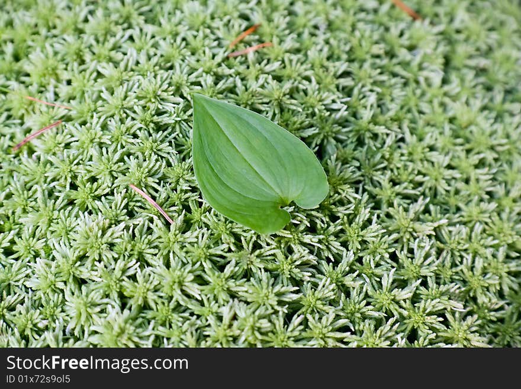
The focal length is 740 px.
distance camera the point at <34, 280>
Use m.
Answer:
0.226 meters
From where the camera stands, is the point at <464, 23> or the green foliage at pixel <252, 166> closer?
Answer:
the green foliage at pixel <252, 166>
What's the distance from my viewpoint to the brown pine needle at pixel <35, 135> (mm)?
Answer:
249 millimeters
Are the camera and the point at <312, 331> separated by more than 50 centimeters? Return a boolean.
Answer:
false
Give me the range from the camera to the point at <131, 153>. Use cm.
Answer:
24.3 centimeters
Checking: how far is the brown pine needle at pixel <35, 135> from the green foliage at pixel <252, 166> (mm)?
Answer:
76 millimeters
